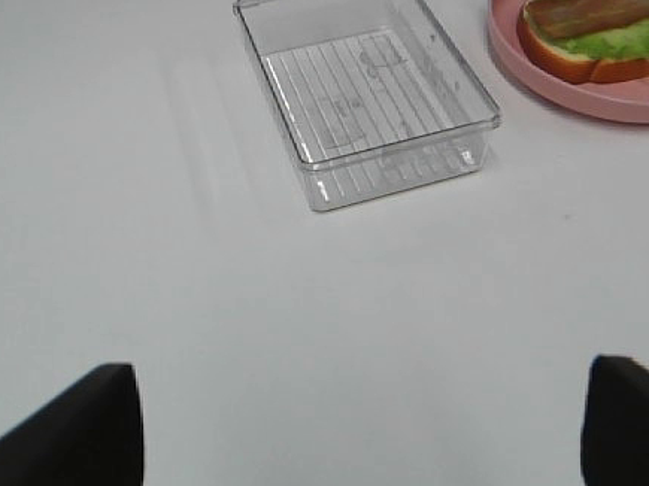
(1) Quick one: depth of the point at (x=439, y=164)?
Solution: 18.7 in
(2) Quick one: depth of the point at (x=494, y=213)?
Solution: 18.5 in
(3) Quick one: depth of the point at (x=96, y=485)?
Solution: 4.1 in
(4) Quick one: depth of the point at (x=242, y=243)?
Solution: 18.3 in
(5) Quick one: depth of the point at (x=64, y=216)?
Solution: 19.1 in
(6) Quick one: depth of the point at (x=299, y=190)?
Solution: 19.3 in
